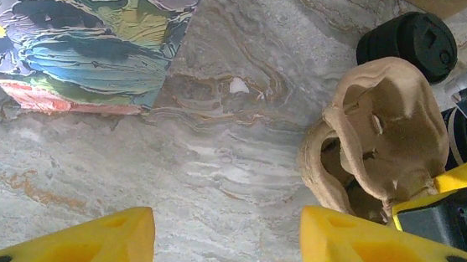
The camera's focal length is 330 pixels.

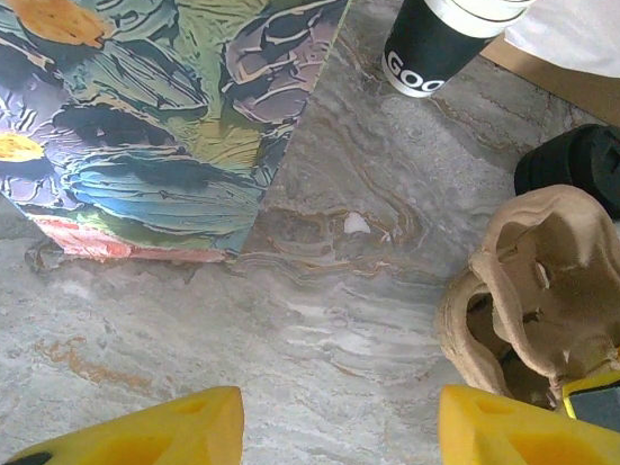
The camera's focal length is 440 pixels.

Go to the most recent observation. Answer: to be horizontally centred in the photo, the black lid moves left.
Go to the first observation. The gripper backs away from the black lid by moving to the left.
